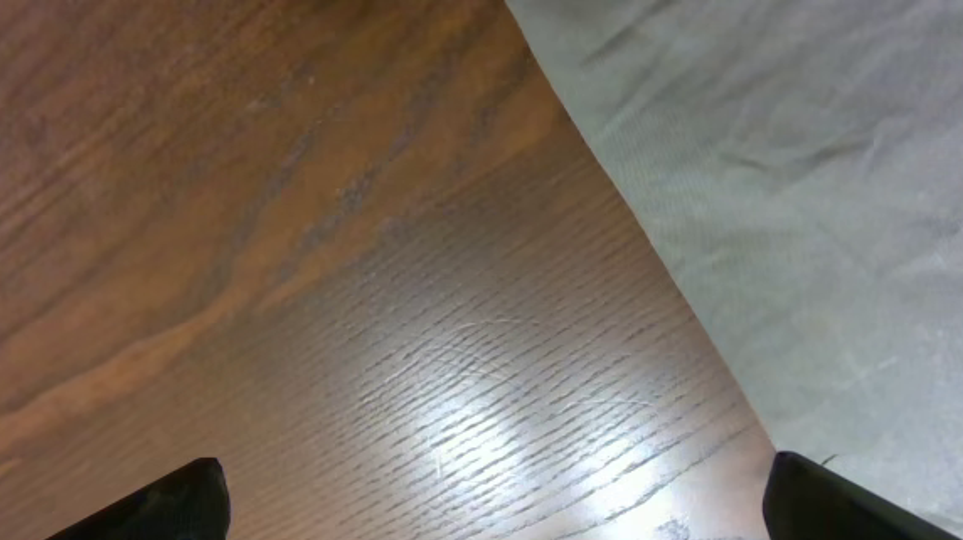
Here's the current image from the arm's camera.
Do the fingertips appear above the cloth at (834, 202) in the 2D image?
No.
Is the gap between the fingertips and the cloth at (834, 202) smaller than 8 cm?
No.
